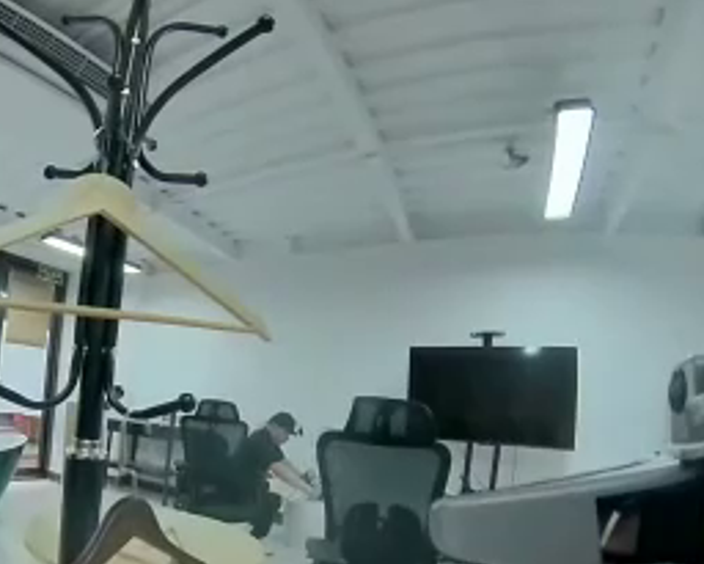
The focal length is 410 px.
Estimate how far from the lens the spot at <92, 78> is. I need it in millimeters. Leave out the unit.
2555
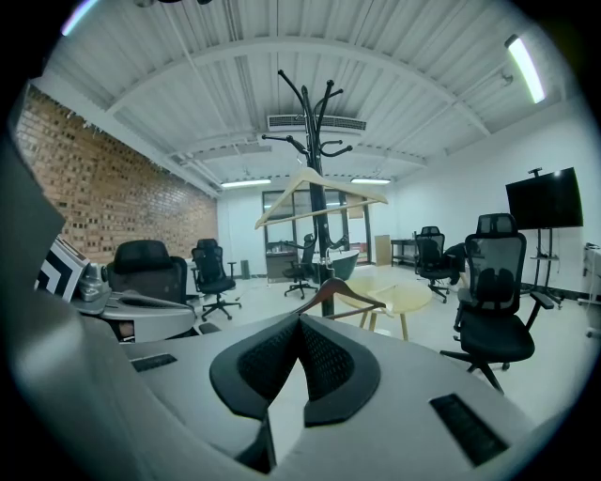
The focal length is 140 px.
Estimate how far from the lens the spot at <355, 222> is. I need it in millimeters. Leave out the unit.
6906
